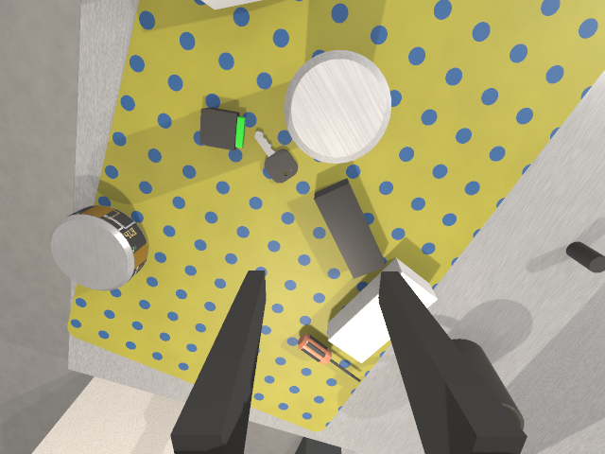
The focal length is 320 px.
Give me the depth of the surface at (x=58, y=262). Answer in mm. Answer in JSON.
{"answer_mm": 324}
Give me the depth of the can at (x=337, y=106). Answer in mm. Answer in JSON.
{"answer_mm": 157}
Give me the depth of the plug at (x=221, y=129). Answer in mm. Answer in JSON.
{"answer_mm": 285}
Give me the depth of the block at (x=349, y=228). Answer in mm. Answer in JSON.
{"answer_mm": 303}
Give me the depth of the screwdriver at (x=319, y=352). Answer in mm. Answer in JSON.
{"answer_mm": 366}
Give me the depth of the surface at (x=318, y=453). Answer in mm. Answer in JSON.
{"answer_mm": 1524}
